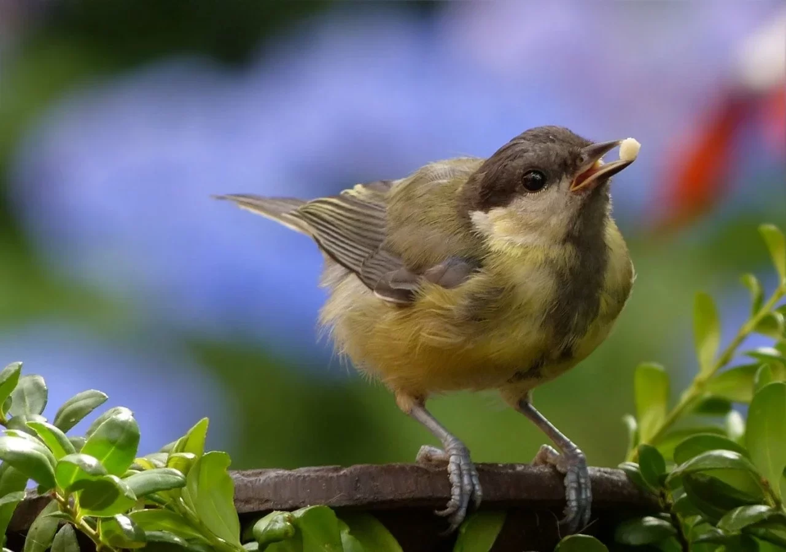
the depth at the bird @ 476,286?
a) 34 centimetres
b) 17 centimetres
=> a)
